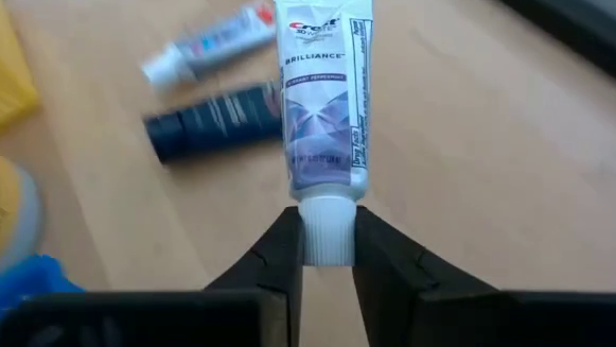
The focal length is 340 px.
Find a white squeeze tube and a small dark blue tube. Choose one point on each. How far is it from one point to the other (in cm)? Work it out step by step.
White squeeze tube: at (324, 10), depth ~ 11.5 cm
Small dark blue tube: at (235, 119), depth ~ 18.8 cm
Offset across the image ~ 5.0 cm
Depth offset = 18.8 - 11.5 = 7.3 cm
Distance = sqrt(offset across the image**2 + depth offset**2) = sqrt(5.0**2 + 7.3**2) = 8.8 cm
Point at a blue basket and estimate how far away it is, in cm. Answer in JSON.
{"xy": [35, 278], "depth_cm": 12.3}
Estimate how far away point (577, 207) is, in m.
0.166
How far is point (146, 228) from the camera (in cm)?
18.7
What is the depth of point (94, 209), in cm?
19.6
